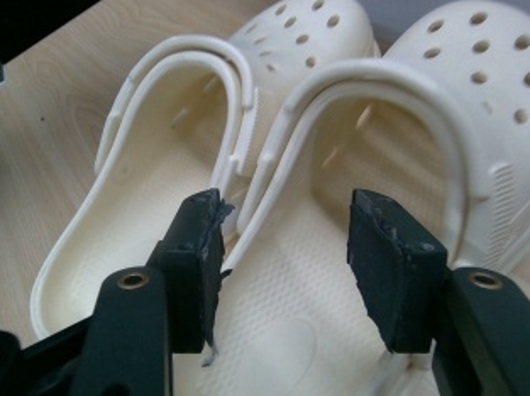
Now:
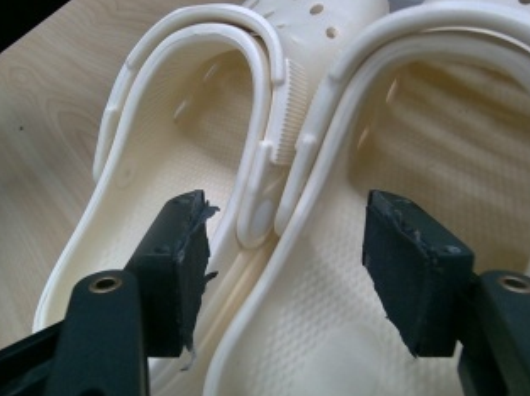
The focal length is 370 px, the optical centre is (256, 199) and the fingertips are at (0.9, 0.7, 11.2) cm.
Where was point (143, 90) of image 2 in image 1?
[141, 101]
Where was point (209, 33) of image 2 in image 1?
[196, 59]
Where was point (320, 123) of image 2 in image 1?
[277, 145]
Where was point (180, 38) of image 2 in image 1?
[172, 61]
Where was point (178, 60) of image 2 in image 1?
[173, 78]
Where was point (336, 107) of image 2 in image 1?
[291, 133]
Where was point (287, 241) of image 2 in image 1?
[243, 242]
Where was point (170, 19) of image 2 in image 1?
[166, 45]
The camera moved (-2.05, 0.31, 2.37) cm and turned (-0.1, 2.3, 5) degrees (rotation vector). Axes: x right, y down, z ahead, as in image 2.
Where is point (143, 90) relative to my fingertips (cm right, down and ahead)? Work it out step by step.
Same point in image 1: (141, 101)
Lens distortion: small
Without the rotation = (141, 101) rotated by (0.1, -2.3, -5) degrees = (116, 110)
Disparity in x = 116 − 143 = -27 px
Pixels from centre = 116 − 256 = -140 px
Depth = (focal length × move right − pixels from centre × move ahead) ÷ disparity = (370 × (-2.05) − (-140) × 2.37) ÷ (-27) = (-758.5 − (-331.8)) ÷ (-27) = -426.7 ÷ (-27) = 15.8 cm
Right of the camera = (x − centre x) × depth ÷ focal length = (143 − 256) × 15.8 ÷ 370 = -4.8 cm
Down from the camera = (y − centre y) × depth ÷ focal length = (90 − 199) × 15.8 ÷ 370 = -4.7 cm
From the fingertips = (right, down, depth) − fingertips = (-4.8, -4.7, 15.8) − (0.9, 0.7, 11.2) = (-5.7, -5.4, 4.6) cm
Would the fingertips close on that exact spot? no
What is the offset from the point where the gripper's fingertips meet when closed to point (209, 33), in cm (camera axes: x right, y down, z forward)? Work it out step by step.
Same point in image 1: (196, 59)
Lens distortion: small
Without the rotation = (196, 59) rotated by (0.1, -2.3, -5) degrees = (168, 64)
Disparity in x = 168 − 209 = -41 px
Pixels from centre = 168 − 256 = -88 px
Depth = (focal length × move right − pixels from centre × move ahead) ÷ disparity = (370 × (-2.05) − (-88) × 2.37) ÷ (-41) = (-758.5 − (-208.56)) ÷ (-41) = -549.94 ÷ (-41) = 13.4 cm
Right of the camera = (x − centre x) × depth ÷ focal length = (209 − 256) × 13.4 ÷ 370 = -1.7 cm
Down from the camera = (y − centre y) × depth ÷ focal length = (33 − 199) × 13.4 ÷ 370 = -6.0 cm
From the fingertips = (right, down, depth) − fingertips = (-1.7, -6.0, 13.4) − (0.9, 0.7, 11.2) = (-2.6, -6.7, 2.2) cm
Would the fingertips close on that exact spot? no
